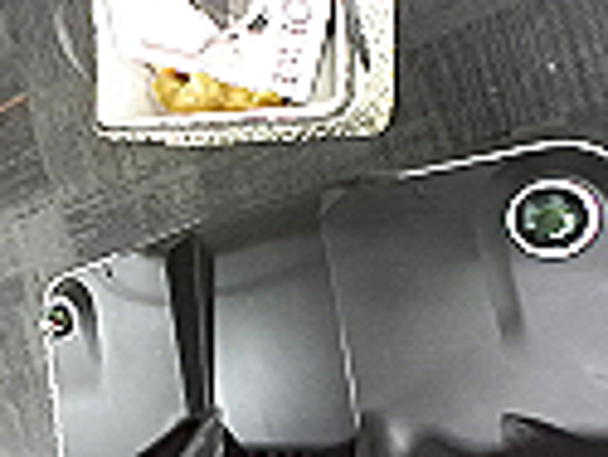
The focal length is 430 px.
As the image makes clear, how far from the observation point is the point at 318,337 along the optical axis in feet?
1.363

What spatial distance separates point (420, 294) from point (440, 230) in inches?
2.08

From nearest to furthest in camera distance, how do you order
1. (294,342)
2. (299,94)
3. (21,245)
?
(294,342)
(299,94)
(21,245)

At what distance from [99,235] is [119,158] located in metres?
0.173

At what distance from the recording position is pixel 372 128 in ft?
1.968

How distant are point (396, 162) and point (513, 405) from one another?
1.250 ft

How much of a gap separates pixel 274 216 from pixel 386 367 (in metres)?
0.194

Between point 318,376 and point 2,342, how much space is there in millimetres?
1035

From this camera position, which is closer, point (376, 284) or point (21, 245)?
point (376, 284)

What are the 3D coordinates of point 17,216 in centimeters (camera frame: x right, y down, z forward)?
(-67.7, -2.9, 98.3)

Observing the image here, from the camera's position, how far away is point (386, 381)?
0.352 m

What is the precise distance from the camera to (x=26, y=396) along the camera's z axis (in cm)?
104.9

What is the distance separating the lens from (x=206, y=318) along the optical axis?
0.480 m

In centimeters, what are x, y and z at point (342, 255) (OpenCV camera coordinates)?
(3.4, 2.3, 37.2)

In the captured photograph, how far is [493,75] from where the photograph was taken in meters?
0.555

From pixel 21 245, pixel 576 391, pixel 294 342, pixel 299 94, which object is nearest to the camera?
pixel 576 391

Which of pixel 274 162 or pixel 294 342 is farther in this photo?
pixel 274 162

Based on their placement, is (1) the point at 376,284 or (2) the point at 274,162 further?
(2) the point at 274,162

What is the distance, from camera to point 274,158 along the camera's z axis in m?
0.695

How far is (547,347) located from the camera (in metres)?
0.303

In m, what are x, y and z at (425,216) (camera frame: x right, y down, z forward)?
(0.097, -0.010, 0.342)

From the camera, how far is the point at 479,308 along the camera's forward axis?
0.323 m

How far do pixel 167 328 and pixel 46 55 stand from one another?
0.747 m
